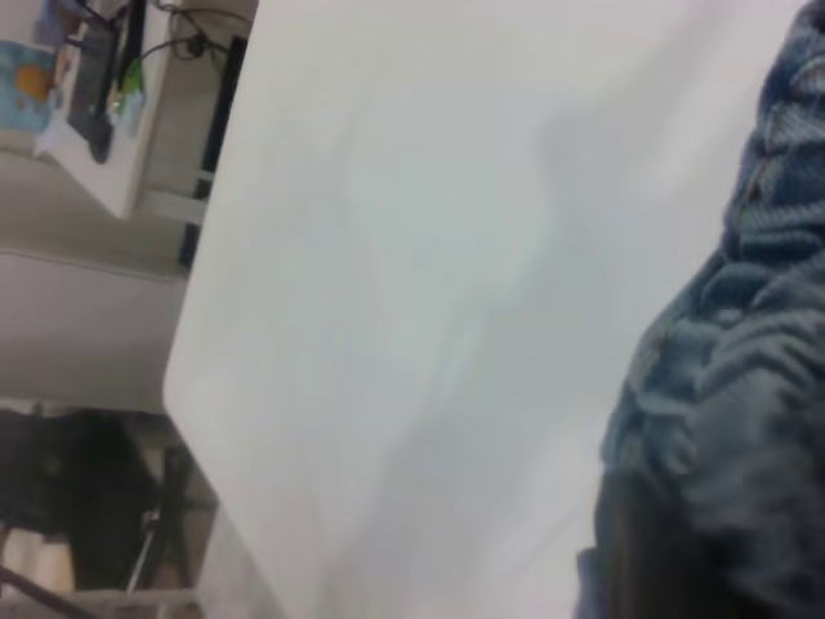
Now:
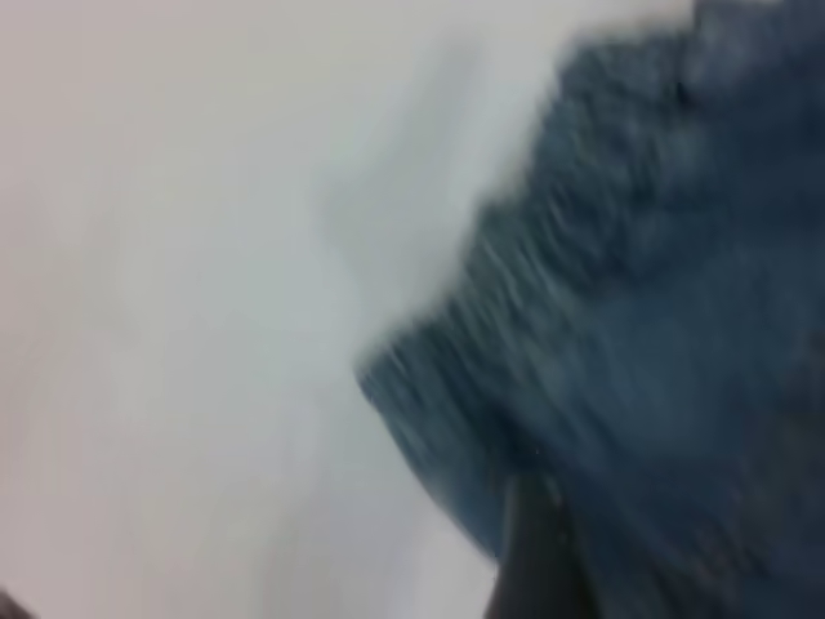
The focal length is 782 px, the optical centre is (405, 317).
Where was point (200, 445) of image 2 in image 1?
[369, 309]
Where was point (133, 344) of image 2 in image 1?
[343, 209]
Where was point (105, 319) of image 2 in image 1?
[328, 182]
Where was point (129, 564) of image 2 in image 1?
[277, 396]
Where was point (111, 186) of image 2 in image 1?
[372, 66]
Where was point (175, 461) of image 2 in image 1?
[344, 317]
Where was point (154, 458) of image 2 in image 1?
[327, 311]
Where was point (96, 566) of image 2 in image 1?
[250, 392]
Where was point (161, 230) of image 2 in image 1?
[401, 112]
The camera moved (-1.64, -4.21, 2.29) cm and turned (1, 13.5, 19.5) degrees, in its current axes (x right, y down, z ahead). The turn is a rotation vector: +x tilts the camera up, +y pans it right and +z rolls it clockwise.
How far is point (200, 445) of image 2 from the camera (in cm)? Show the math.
Match in image 1: (369, 309)
Lens distortion: small
Without the rotation = (369, 309) rotated by (-1, -13.5, -19.5) degrees = (184, 367)
Shift in y = 367 - 445 = -78 px
Pixels from centre = 367 - 317 = 50 px
Depth = (focal length × move down - pixels from centre × move ahead) / shift = (782 × (-4.21) - 50 × 2.29) / (-78) = (-3292.22 - 114.5) / (-78) = -3406.72 / (-78) = 43.7 cm
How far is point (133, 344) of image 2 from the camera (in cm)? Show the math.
Match in image 1: (343, 209)
Lens distortion: small
Without the rotation = (343, 209) rotated by (-1, -13.5, -19.5) degrees = (122, 278)
Shift in y = 278 - 344 = -66 px
Pixels from centre = 278 - 317 = -39 px
Depth = (focal length × move down - pixels from centre × move ahead) / shift = (782 × (-4.21) - (-39) × 2.29) / (-66) = (-3292.22 - (-89.31)) / (-66) = -3202.91 / (-66) = 48.5 cm
